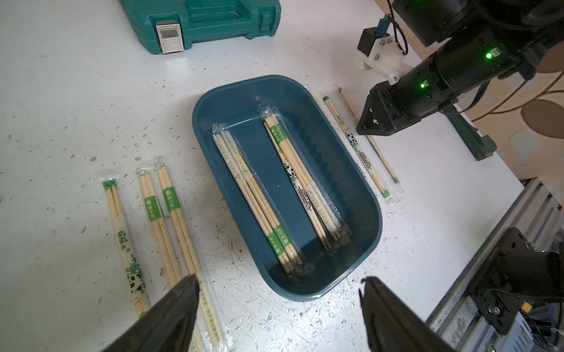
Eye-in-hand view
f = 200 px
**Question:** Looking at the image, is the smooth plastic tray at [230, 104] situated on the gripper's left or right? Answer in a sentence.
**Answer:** Horizontally, the smooth plastic tray at [230, 104] is offset from the gripper to the left.

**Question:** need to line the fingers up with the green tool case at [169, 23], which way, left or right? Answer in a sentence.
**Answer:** With the gripper as reference, the green tool case at [169, 23] sits to the left.

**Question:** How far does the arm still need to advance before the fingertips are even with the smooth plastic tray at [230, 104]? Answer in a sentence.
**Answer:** Looking down the gripper's axis, the fingertips are behind the smooth plastic tray at [230, 104] by 21.1 cm.

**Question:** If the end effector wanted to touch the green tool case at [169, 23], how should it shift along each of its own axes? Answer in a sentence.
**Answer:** Move 15.8 cm to the left, 14.1 cm up and 27.6 cm forward.

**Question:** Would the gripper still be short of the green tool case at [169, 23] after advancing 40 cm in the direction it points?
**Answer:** Nope.

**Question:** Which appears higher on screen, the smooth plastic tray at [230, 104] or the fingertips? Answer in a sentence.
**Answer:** The smooth plastic tray at [230, 104] is higher in the photo.

